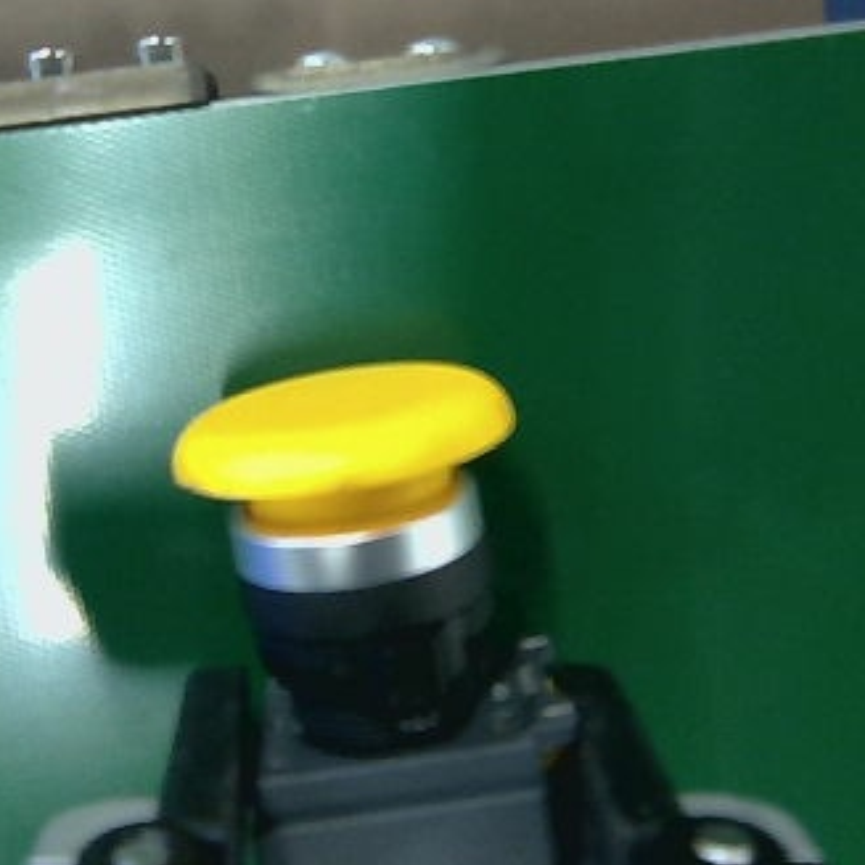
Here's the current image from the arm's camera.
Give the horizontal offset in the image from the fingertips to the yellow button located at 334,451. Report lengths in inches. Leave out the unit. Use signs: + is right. -0.4
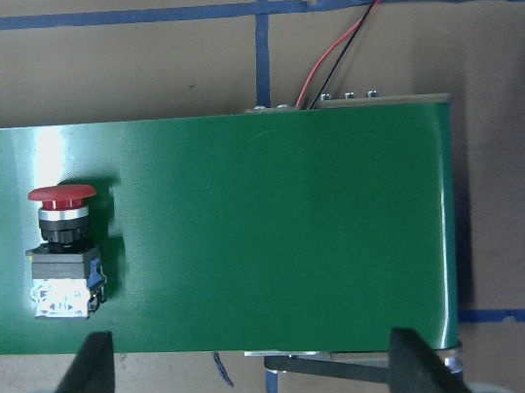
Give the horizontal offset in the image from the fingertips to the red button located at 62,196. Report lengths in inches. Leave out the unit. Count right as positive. -4.2
